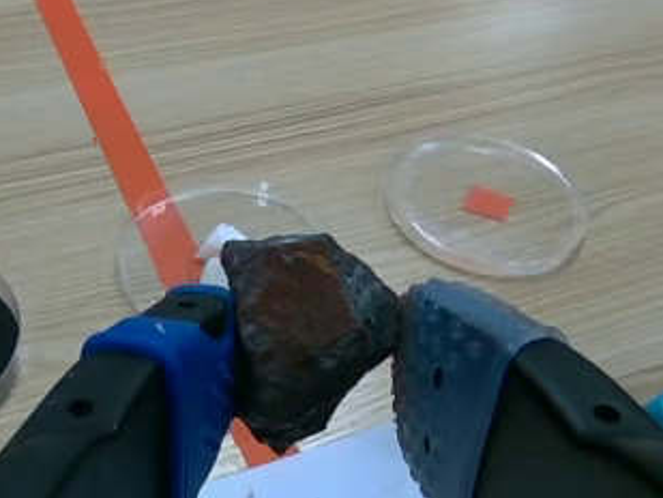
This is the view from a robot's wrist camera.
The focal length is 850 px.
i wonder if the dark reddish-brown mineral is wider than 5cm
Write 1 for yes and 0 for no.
0

